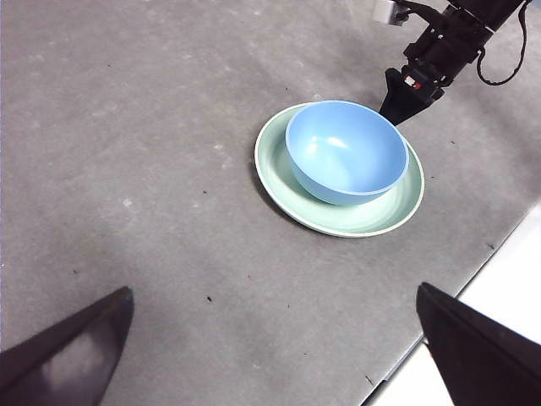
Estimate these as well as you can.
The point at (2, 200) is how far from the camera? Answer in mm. 379mm
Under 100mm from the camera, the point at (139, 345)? no
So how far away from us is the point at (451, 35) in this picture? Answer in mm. 412mm
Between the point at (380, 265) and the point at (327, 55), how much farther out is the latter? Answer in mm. 197mm
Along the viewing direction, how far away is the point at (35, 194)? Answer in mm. 388mm
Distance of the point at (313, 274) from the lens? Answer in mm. 386mm
